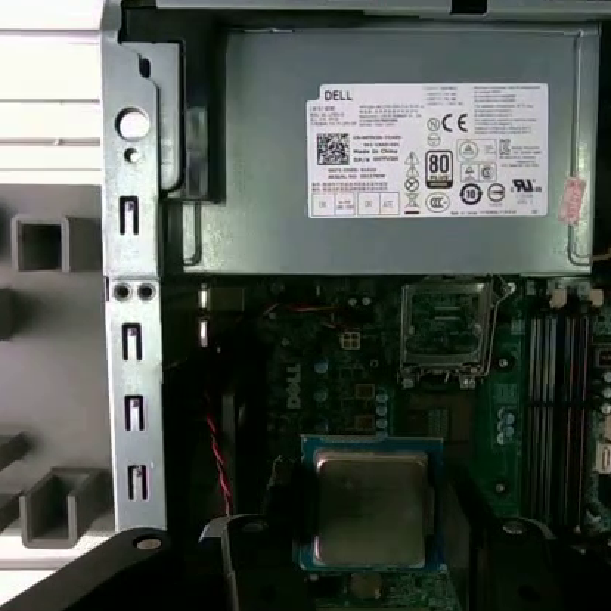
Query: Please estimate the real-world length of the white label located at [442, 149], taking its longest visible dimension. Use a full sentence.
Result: The estimated length of the white label located at [442, 149] is 7.7 cm.
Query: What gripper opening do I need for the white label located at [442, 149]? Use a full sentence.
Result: The width across the white label located at [442, 149] works out to 4.2 cm.
